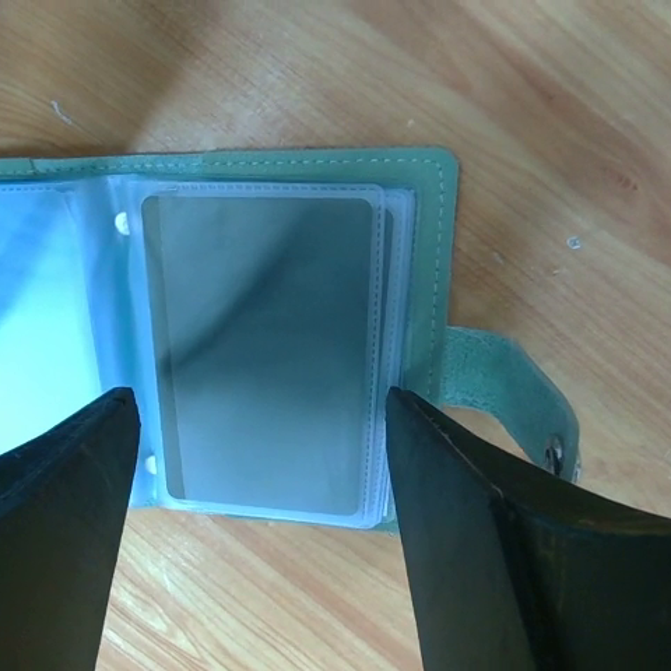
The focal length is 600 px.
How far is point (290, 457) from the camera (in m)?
0.162
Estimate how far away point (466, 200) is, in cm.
13.7
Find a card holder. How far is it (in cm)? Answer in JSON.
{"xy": [215, 280], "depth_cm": 14.9}
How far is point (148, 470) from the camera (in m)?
0.175
